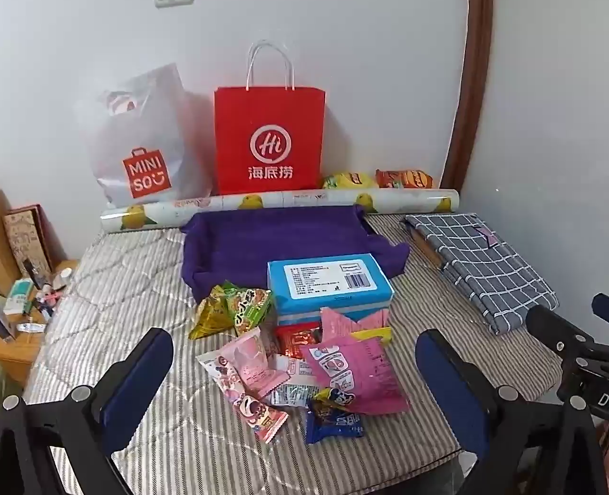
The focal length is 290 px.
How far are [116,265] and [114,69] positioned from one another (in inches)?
17.69

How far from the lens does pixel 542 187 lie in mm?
529

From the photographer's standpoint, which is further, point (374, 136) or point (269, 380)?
point (374, 136)

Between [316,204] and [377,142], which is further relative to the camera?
[377,142]

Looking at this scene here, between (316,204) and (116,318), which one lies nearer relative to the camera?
(116,318)

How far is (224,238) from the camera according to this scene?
0.542 meters

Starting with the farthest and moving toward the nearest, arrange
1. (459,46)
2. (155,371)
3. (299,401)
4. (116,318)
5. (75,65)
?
1. (459,46)
2. (75,65)
3. (116,318)
4. (299,401)
5. (155,371)

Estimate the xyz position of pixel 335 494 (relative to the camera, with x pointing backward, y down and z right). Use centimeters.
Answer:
(-20.2, 23.3, 3.2)

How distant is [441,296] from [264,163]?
17.15 inches

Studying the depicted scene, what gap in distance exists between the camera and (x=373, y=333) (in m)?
0.306

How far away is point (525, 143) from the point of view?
0.553 metres

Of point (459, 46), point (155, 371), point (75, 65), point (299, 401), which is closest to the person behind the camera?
point (155, 371)

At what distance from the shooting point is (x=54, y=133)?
0.497 metres

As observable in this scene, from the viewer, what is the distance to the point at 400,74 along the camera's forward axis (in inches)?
25.23

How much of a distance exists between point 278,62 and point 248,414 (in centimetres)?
66.8

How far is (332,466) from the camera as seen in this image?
0.746 ft

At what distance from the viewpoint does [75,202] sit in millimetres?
621

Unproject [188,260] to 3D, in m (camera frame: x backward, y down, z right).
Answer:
(-0.417, 0.020, -0.175)

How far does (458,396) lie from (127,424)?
3.97 inches

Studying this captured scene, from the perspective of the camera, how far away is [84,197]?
622 millimetres

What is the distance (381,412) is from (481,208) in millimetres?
726

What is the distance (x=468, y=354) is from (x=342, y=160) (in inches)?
22.72

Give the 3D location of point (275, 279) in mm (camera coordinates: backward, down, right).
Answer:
(-375, 41, -37)
